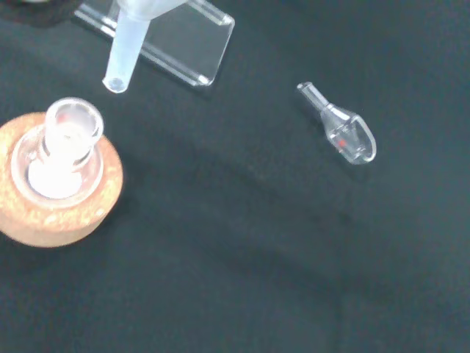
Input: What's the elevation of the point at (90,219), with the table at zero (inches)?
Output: roughly 1.1 inches
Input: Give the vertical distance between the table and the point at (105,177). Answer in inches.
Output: roughly 1.2 inches
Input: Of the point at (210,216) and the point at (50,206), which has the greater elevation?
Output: the point at (50,206)
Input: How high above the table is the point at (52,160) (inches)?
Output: roughly 2.1 inches
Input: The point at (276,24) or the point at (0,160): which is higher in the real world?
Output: the point at (0,160)
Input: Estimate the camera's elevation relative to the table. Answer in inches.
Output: roughly 11.4 inches
